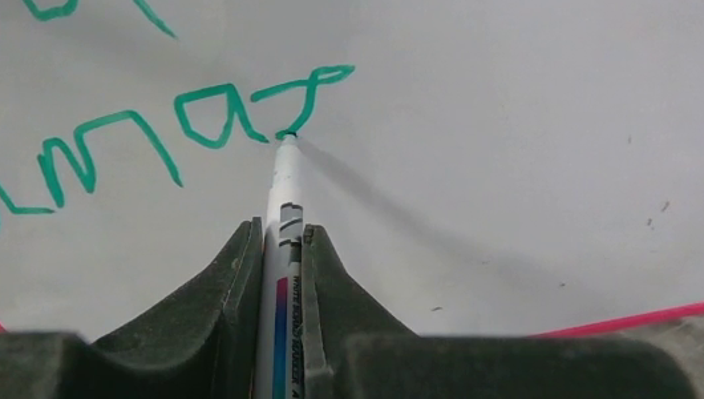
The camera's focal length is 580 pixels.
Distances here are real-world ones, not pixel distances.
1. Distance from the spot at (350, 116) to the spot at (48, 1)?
roughly 9.5 cm
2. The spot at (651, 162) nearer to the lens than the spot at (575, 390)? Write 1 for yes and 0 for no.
0
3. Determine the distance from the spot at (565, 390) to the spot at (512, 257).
roughly 20.0 cm
